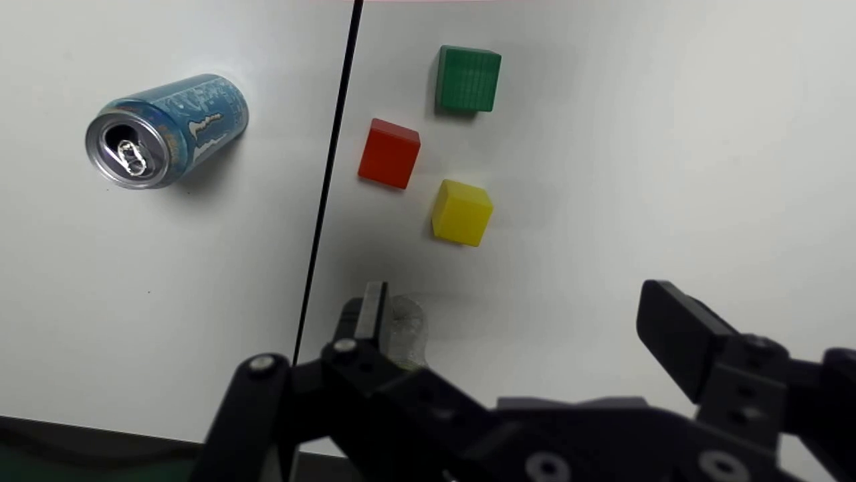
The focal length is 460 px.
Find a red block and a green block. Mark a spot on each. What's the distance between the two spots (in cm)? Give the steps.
Red block: pixel (393, 142), depth ~ 43.0 cm
Green block: pixel (468, 71), depth ~ 40.6 cm
Gap across the image ~ 8.9 cm
Depth gap = 43.0 - 40.6 = 2.4 cm
Straight-line distance = sqrt(gap across the image**2 + depth gap**2) = sqrt(8.9**2 + 2.4**2) = 9.2 cm
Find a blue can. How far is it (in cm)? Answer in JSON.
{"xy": [158, 129], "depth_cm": 30.7}
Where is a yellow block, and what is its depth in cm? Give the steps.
Pixel: (462, 206)
Edges: (453, 241), (469, 186)
Size in the image = sqrt((469 - 453)**2 + (241 - 186)**2) = 57 px
Actual size ~ 6.1 cm
Distance from the camera = focal length * actual size / size in the image = 460 * 6.1 / 57 = 49.2 cm
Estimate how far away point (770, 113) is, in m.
0.49
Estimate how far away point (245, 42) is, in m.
0.43
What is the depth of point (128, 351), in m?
0.59
